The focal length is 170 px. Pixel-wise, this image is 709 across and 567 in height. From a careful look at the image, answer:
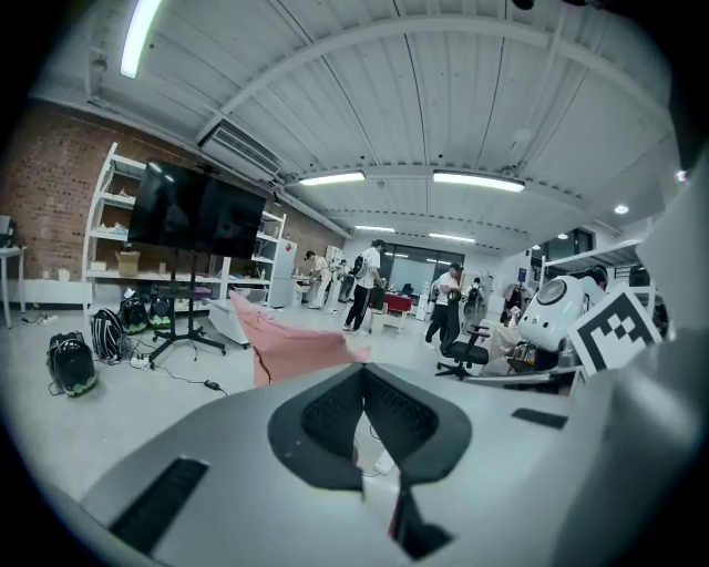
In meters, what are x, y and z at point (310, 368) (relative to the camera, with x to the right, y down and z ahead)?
(-0.173, 0.319, 0.574)

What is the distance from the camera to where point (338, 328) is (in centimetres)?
305.9

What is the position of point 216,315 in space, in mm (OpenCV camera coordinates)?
(-1857, 429, 1818)

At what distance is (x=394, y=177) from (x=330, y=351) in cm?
259.7

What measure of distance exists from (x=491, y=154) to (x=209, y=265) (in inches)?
178.41

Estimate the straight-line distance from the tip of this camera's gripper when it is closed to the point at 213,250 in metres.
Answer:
1.835

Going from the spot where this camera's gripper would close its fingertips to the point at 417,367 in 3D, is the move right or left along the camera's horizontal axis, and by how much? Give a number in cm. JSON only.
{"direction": "right", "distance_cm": 79.0}

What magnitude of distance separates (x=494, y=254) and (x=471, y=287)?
5.404 feet

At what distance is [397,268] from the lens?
208.95 inches

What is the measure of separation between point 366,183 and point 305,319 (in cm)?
292.2

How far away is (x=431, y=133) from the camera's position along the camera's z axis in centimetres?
149.2

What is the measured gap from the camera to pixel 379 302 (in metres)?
3.316

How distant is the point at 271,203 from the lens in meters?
3.306

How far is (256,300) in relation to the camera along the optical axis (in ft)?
9.096

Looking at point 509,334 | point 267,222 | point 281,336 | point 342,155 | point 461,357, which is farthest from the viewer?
point 267,222

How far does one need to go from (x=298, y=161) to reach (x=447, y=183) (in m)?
2.601

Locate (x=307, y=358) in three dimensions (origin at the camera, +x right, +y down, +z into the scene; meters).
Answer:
(-0.172, 0.262, 0.540)

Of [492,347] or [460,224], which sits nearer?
[492,347]

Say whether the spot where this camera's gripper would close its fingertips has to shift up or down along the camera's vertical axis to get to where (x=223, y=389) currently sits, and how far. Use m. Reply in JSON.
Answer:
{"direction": "down", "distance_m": 0.770}

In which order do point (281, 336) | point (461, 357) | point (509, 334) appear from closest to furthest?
1. point (281, 336)
2. point (461, 357)
3. point (509, 334)

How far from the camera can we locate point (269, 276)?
10.116ft

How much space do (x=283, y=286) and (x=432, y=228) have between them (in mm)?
4058

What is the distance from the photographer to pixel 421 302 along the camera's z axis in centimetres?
515.7

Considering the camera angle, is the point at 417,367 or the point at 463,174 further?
the point at 417,367

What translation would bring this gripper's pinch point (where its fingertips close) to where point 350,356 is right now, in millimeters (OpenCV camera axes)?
(-34, 236, 520)

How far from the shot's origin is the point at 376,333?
3.156 m

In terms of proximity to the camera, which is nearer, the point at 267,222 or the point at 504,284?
the point at 267,222
